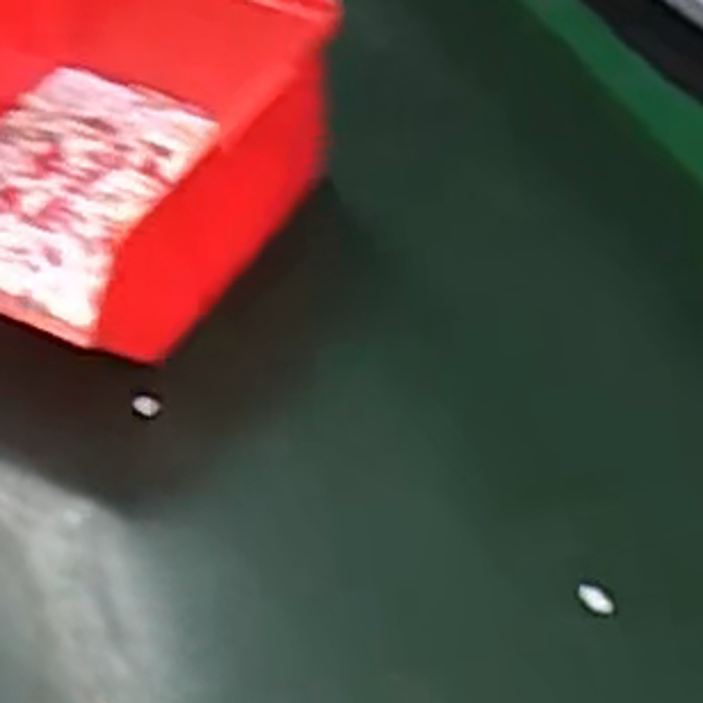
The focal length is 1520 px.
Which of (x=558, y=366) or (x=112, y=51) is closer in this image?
(x=558, y=366)

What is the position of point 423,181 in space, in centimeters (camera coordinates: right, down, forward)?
(2.2, -5.3, 47.7)

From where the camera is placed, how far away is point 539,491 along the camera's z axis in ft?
1.373

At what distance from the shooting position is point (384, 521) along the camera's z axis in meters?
0.411

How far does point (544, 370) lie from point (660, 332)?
3.7cm

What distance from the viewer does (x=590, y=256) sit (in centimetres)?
46.1

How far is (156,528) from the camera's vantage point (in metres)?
0.414

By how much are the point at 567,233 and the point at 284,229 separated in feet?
0.279

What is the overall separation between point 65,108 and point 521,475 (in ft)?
0.675

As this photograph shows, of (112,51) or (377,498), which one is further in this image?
(112,51)

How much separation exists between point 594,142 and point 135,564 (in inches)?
7.65

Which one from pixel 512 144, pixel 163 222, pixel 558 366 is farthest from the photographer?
pixel 512 144

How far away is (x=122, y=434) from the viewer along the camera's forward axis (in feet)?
1.415

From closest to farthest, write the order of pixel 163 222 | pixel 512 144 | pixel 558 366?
1. pixel 163 222
2. pixel 558 366
3. pixel 512 144

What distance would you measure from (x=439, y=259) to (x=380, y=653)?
125 millimetres

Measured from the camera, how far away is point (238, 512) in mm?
414

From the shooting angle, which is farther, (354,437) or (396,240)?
(396,240)

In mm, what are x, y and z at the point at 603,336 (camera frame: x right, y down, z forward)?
(72, -5, 446)

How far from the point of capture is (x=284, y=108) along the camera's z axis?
16.66 inches

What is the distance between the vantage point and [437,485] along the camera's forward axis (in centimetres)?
41.6

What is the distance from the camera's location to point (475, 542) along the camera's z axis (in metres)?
0.408

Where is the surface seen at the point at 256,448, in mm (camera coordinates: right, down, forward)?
(-26, 27, 423)

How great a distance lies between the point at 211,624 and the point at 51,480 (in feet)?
0.208
